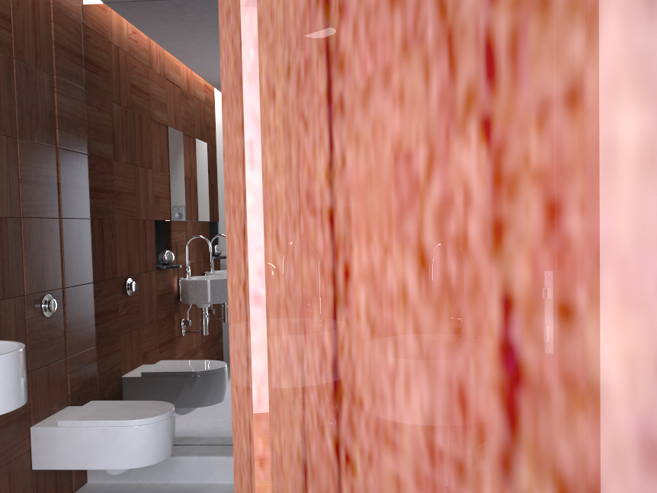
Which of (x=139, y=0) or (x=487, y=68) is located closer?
(x=487, y=68)

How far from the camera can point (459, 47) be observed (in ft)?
0.73

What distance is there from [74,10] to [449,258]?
11.4 feet

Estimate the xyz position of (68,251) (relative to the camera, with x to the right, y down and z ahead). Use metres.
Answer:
(-1.20, 0.03, 3.15)

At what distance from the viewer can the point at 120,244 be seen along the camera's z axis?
338 centimetres

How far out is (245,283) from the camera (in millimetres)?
522

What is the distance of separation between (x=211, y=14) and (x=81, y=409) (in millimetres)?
1924

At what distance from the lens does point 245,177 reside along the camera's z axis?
513mm

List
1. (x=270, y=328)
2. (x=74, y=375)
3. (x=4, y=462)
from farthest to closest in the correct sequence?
(x=74, y=375)
(x=4, y=462)
(x=270, y=328)

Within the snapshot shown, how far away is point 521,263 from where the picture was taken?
7.7 inches

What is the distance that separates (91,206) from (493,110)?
341 centimetres

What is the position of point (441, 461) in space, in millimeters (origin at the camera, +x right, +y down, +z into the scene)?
(41, 78, 243)

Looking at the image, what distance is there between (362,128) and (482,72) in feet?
0.32

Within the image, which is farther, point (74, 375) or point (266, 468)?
point (74, 375)

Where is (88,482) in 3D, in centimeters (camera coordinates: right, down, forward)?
(-116, 114, 326)

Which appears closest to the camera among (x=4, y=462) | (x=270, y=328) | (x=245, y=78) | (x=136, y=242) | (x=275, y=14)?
(x=275, y=14)

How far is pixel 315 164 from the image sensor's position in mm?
369

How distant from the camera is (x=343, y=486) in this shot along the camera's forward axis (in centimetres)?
34

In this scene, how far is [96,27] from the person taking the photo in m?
3.35

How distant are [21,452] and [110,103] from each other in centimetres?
166

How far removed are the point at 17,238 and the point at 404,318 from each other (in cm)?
279

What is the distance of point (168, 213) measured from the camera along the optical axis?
3350 mm
